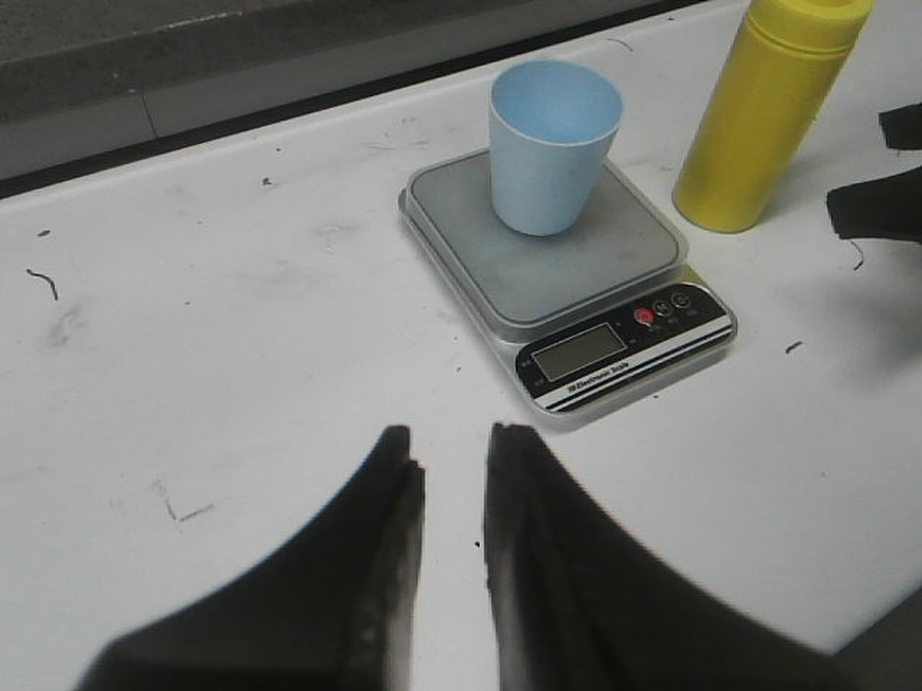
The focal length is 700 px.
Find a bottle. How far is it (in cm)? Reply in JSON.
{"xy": [793, 46], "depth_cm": 39.6}
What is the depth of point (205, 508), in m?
0.36
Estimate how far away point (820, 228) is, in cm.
51.8
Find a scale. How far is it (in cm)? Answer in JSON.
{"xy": [594, 313], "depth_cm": 42.5}
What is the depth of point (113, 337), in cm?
42.2
